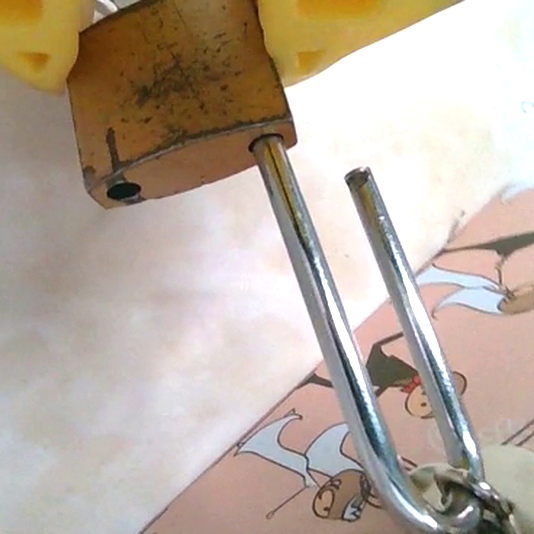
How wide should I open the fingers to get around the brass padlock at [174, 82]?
around 0.030 m
